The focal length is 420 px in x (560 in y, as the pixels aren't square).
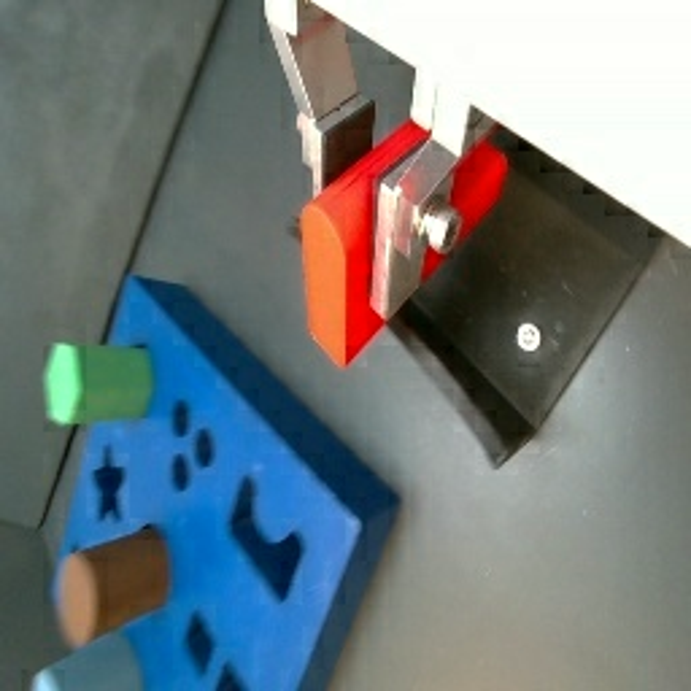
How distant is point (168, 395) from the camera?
28.4cm

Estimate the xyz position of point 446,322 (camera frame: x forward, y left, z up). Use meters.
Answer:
(0.225, -0.058, 0.010)

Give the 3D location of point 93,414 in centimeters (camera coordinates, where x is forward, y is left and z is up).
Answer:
(26.7, 15.5, -3.1)

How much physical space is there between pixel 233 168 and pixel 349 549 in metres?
0.234

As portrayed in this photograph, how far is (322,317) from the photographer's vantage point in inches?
5.96

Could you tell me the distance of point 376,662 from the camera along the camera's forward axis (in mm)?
248

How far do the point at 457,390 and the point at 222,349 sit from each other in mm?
175

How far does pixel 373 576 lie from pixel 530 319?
0.142 m

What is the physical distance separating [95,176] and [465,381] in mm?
344

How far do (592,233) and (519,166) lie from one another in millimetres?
42

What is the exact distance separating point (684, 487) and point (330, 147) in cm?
17.8

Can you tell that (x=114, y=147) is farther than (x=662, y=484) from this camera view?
Yes

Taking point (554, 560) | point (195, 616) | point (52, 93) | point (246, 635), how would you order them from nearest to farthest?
point (554, 560)
point (246, 635)
point (195, 616)
point (52, 93)

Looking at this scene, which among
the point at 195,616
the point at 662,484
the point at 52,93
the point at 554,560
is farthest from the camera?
the point at 52,93

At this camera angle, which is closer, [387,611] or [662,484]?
[662,484]

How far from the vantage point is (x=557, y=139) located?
69 mm

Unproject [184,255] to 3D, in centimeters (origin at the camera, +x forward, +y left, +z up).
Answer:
(35.7, 12.9, 5.9)

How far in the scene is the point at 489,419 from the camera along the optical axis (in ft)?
0.521

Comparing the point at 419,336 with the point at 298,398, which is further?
the point at 298,398

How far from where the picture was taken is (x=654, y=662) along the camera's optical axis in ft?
0.585

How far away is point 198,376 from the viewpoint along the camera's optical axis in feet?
0.878

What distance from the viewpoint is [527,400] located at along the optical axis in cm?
20.2

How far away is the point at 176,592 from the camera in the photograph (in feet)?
0.895
